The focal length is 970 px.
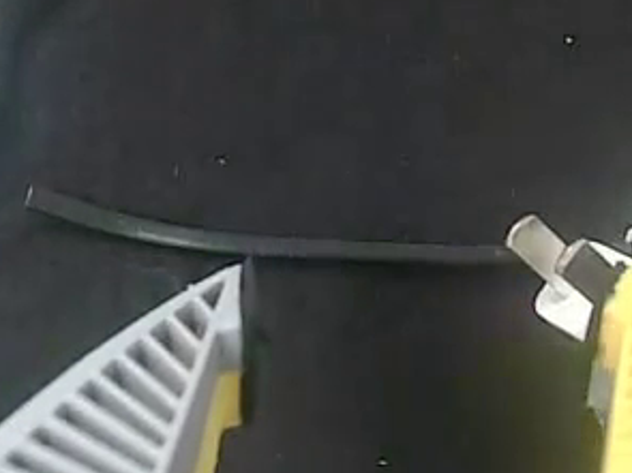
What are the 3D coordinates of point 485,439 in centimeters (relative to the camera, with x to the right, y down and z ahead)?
(3.5, 4.2, 20.5)

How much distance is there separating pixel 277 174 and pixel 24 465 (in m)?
0.131

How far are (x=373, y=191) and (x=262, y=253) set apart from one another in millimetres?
30

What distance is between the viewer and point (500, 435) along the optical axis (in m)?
0.206

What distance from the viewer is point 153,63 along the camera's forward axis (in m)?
0.223

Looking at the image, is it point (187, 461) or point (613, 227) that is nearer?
point (187, 461)

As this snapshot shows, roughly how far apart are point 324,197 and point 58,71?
0.217 ft

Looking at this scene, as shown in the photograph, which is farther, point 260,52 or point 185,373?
point 260,52

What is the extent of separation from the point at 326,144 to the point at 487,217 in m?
0.040

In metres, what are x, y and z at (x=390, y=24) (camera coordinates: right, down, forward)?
(0.018, -0.052, 0.234)

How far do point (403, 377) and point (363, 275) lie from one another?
2.4 cm

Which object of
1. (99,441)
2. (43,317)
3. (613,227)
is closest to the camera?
(99,441)

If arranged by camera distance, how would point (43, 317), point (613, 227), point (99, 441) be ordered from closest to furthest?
point (99, 441)
point (43, 317)
point (613, 227)

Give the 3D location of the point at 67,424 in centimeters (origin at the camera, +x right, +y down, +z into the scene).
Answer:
(-2.4, 1.8, 9.8)

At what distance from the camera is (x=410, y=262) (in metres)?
0.215

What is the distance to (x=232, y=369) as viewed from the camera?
0.116m

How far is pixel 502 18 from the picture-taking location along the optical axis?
0.239 metres

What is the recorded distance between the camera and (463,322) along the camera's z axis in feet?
0.697

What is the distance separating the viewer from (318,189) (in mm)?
218

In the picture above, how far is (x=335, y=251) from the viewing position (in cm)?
21.2

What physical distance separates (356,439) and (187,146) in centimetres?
7.3

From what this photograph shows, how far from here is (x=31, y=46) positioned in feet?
0.724

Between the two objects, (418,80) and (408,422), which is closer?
(408,422)
